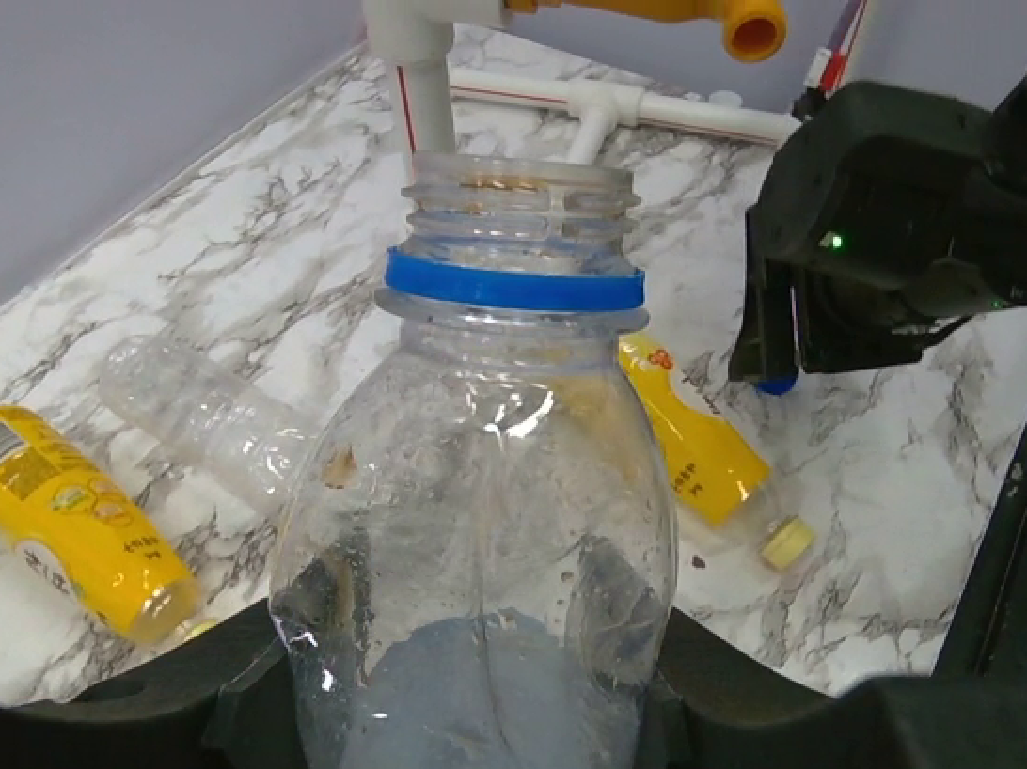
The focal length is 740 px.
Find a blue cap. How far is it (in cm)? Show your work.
Position in the image: (420, 277)
Edges: (387, 272), (643, 296)
Size in pixels = sqrt((643 - 387)**2 + (296 - 272)**2) = 257 px
Physical size ~ 2.9 cm
Depth = focal length * physical size / size in pixels = 740 * 2.9 / 257 = 8.4 cm
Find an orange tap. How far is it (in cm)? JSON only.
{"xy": [747, 36], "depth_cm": 24.4}
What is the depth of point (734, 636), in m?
0.42
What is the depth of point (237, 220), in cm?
64.2
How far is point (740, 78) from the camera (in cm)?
71.8
